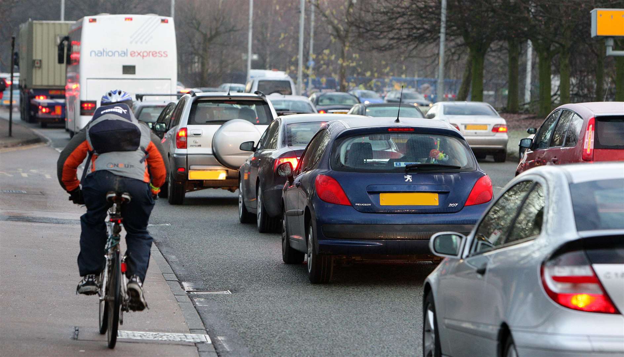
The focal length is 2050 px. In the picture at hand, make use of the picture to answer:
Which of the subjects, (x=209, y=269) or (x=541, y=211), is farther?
(x=209, y=269)

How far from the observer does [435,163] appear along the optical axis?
57.9 ft

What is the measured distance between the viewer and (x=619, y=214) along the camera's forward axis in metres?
7.74

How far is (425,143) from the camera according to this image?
58.7 ft

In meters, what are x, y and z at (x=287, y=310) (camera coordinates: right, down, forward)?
(-0.19, 1.00, 15.52)

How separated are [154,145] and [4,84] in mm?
38123

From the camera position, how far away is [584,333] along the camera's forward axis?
281 inches

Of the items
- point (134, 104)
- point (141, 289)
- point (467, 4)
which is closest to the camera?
point (141, 289)

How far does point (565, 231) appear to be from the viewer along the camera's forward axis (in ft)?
24.8

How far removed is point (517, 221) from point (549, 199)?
0.69 metres

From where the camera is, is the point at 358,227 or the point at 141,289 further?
the point at 358,227

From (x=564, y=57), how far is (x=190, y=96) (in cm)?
4241

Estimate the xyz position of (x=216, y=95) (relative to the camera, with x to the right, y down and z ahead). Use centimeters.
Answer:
(-148, -129, 3175)

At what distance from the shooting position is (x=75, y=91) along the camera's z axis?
59.9 meters

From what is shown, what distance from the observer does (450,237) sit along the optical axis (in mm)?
9805

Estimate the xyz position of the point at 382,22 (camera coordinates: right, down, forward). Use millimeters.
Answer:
(2728, -6040, 79750)

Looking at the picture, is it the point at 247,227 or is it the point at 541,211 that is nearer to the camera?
the point at 541,211

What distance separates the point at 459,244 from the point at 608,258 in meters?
2.49

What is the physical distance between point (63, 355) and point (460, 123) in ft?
131

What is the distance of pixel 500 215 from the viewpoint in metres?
9.49

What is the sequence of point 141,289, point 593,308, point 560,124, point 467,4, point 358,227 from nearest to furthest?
point 593,308 < point 141,289 < point 358,227 < point 560,124 < point 467,4

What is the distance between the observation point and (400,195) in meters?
17.1

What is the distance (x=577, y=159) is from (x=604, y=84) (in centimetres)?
5625
